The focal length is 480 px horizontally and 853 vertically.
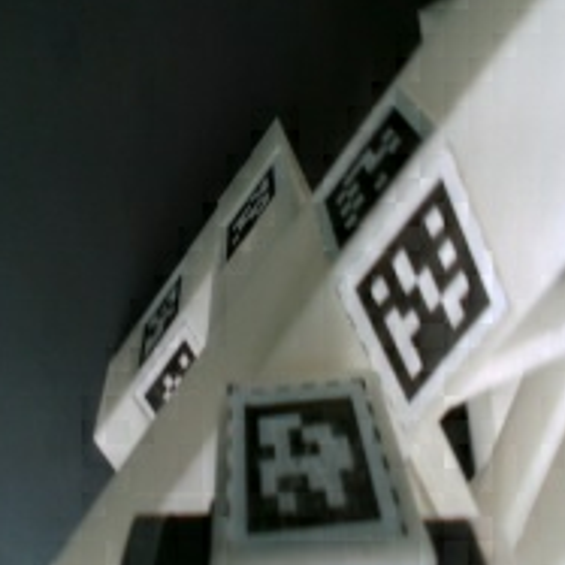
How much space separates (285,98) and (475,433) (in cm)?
11.2

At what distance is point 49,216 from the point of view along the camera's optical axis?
0.613 ft

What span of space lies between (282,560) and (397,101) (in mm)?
69

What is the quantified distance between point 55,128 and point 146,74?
0.119 ft

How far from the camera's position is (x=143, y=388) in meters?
0.17

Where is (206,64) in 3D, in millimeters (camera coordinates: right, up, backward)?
(-28, 46, -179)

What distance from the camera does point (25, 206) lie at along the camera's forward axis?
18.5 centimetres

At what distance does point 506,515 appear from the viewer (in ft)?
0.40

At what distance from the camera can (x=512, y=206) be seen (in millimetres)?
92

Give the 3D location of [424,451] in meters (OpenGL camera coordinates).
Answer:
(0.034, -0.023, -0.114)

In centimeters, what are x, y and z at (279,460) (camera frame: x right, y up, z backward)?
(0.0, -1.5, -7.3)

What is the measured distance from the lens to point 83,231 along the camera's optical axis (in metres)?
0.19

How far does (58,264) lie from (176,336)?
0.06 metres

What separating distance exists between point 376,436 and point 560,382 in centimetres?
6.4

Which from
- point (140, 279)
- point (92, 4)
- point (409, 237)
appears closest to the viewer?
point (409, 237)

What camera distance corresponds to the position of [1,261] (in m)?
0.19

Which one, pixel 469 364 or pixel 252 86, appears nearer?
pixel 469 364

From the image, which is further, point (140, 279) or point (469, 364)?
point (140, 279)

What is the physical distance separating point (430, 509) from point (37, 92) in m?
0.16

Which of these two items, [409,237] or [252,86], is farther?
[252,86]

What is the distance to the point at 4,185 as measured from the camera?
183 millimetres

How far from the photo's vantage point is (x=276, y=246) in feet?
0.40

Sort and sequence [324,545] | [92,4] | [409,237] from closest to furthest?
[324,545] < [409,237] < [92,4]
